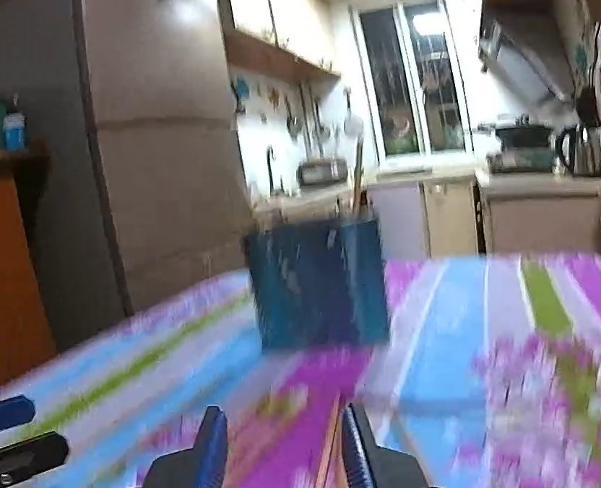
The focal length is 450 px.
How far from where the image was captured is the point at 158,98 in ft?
3.488

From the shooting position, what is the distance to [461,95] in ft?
10.690

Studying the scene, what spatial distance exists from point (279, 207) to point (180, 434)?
1.573 meters

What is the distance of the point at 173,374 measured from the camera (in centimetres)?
45.6

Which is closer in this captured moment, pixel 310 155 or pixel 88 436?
pixel 88 436

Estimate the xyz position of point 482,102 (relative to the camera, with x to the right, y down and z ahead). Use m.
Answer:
(1.407, -1.124, 3.136)

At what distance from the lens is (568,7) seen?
1520 mm

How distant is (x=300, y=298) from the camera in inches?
17.88

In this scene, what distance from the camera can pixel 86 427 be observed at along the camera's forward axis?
0.353 metres

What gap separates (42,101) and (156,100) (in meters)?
0.309

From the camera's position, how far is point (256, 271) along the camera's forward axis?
0.469 m

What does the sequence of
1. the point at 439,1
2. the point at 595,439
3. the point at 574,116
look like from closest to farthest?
the point at 595,439 → the point at 574,116 → the point at 439,1

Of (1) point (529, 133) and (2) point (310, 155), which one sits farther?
(2) point (310, 155)

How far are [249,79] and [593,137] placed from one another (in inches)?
83.56

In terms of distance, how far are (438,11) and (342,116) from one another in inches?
48.46

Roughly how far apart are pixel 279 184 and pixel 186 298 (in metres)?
2.196

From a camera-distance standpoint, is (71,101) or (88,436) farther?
(71,101)

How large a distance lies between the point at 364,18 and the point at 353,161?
1.247 m

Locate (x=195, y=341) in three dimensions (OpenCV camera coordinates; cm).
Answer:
(-13.5, 12.4, 55.1)

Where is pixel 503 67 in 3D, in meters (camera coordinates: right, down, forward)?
(1.268, -1.142, 2.446)

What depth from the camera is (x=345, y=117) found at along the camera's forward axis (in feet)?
11.497

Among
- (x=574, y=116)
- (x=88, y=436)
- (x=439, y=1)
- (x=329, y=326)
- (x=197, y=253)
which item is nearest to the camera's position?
(x=88, y=436)

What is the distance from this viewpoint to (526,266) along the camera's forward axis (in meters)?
0.664
